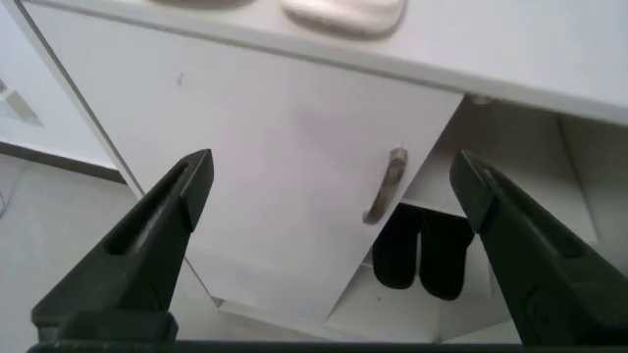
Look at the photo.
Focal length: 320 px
how far between the surface at 525,169 and the surface at 415,327
about 45 centimetres
whether the surface at 525,169 is farther from the viewer than the surface at 415,327
no
Which is the more distant of the surface at 450,142 and the surface at 416,266?
the surface at 416,266
Is the surface at 364,310 located more distant from the camera compared to the surface at 530,157?
yes
Estimate the camera's range to the surface at 26,102.
about 67 centimetres
how far is it the surface at 364,310 to the surface at 530,157
about 48 centimetres
